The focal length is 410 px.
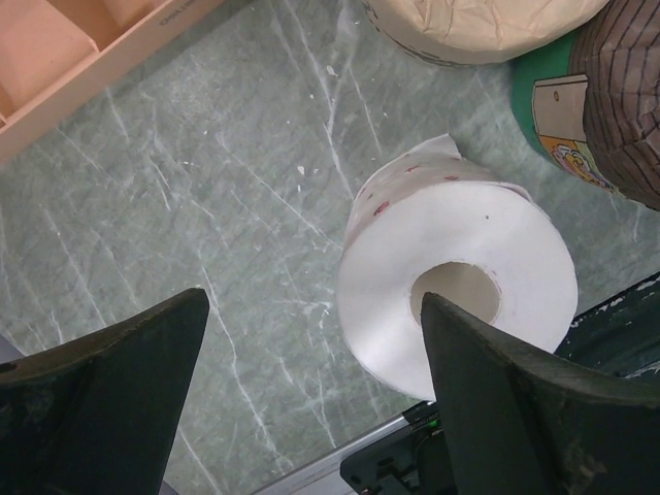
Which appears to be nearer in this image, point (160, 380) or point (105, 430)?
point (105, 430)

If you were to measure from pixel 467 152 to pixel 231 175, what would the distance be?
0.164 m

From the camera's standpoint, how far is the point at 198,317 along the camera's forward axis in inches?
5.81

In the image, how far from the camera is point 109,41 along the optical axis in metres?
0.243

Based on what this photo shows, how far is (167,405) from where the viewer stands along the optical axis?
0.121m

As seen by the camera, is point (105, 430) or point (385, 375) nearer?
point (105, 430)

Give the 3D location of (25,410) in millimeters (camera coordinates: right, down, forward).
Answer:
(-50, 26, 66)

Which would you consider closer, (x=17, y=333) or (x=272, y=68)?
(x=272, y=68)

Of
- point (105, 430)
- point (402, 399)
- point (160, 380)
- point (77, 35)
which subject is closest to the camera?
point (105, 430)

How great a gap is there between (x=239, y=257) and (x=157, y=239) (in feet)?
0.218

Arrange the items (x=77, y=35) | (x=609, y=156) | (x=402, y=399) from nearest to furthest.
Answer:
(x=609, y=156)
(x=77, y=35)
(x=402, y=399)

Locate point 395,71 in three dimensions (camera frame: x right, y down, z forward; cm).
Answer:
(4.2, -11.4, 25.6)

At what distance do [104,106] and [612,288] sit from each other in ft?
1.265

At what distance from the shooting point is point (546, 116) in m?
0.206

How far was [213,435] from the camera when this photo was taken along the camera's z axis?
0.377 meters

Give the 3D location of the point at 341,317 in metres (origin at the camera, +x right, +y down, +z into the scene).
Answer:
(0.006, 0.031, 0.190)

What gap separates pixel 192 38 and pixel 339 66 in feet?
0.323

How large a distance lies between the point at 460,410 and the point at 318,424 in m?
0.272

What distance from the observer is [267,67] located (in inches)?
10.35

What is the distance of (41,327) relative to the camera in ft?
1.159

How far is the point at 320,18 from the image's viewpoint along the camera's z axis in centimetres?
25.0

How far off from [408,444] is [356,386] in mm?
70

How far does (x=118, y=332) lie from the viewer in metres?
0.102
